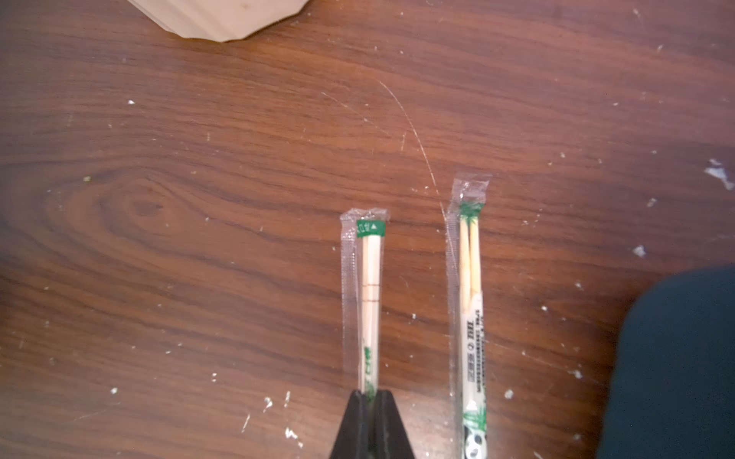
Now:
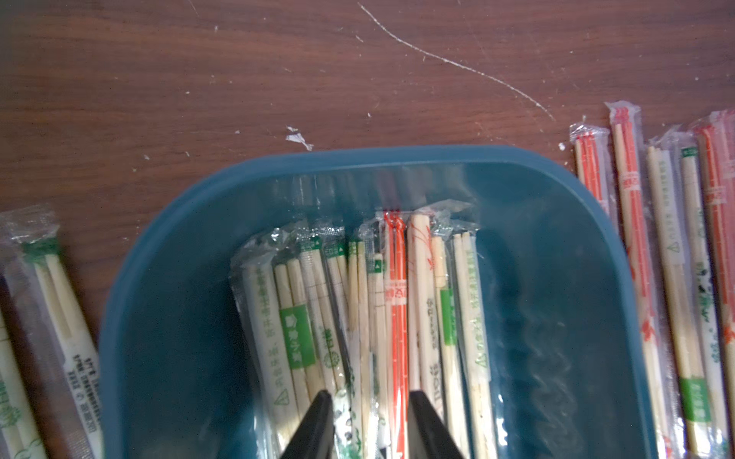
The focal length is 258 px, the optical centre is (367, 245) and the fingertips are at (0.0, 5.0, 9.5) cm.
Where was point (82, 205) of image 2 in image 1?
[499, 183]
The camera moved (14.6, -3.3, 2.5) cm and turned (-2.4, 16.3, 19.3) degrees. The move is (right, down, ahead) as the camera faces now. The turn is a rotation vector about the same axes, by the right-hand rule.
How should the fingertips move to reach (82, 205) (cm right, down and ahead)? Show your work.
Same point in image 1: (499, 183)
Lens distortion: small
Corrected for the turn = (499, 183) rotated by (2.4, -16.3, -19.3) degrees = (392, 151)
Shift in x = 392 - 82 = 310 px
Pixels from centre = 392 - 367 = 25 px
Depth = (focal length * move right - pixels from centre * move ahead) / shift = (258 * 14.6 - 25 * 2.5) / 310 = (3766.8 - 62.5) / 310 = 3704.3 / 310 = 11.9 cm
Right of the camera = (x - centre x) * depth / focal length = (82 - 367) * 11.9 / 258 = -13.1 cm
Down from the camera = (y - centre y) * depth / focal length = (205 - 245) * 11.9 / 258 = -1.8 cm
Offset = (right, down, depth) - fingertips = (-13.1, -1.8, 11.9) - (0.0, 5.0, 9.5) = (-13.1, -6.8, 2.4) cm
If I closed now, would that point be between the fingertips? no
